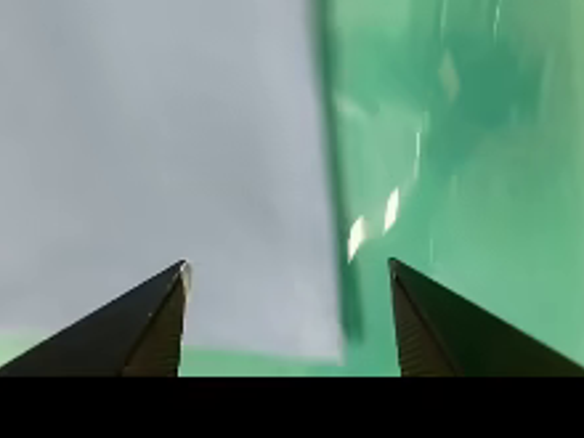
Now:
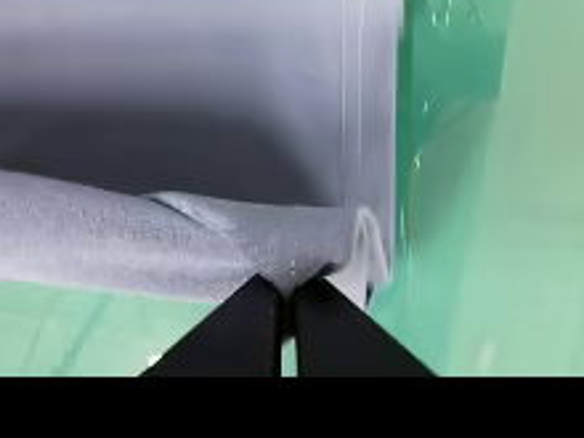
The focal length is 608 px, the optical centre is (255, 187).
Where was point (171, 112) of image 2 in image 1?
out of view
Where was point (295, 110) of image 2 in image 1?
out of view
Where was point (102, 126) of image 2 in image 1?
out of view
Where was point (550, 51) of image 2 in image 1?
out of view
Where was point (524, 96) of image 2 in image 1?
out of view
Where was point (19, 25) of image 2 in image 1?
out of view
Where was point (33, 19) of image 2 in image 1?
out of view
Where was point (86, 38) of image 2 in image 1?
out of view
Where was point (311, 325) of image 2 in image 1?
on the gripper
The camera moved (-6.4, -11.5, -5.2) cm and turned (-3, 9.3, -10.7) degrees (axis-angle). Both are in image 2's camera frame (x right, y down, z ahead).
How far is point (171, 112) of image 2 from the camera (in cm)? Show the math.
Match in image 1: out of view, so can't triangulate
Depth by eye ≈ 23.8 cm
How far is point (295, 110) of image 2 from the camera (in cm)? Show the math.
Match in image 1: out of view, so can't triangulate
Depth by eye ≈ 23.4 cm
